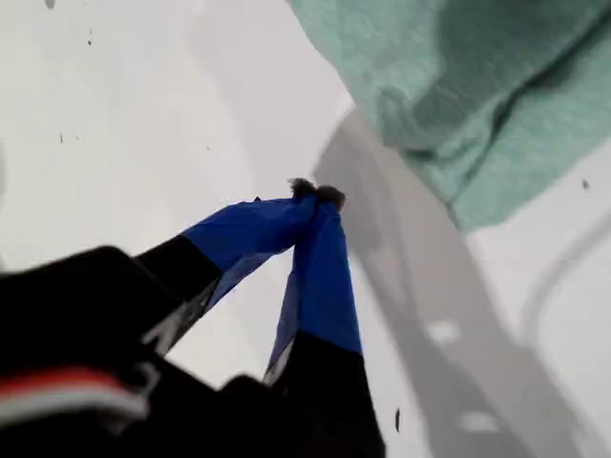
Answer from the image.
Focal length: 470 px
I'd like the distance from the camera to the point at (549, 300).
Roughly 0.188 m from the viewpoint.

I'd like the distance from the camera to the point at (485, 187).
Roughly 0.182 m from the viewpoint.

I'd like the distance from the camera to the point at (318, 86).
Roughly 0.221 m from the viewpoint.

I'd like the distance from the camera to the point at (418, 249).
Roughly 0.213 m from the viewpoint.

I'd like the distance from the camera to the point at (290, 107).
Roughly 0.232 m from the viewpoint.

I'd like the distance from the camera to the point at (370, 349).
Roughly 0.239 m from the viewpoint.

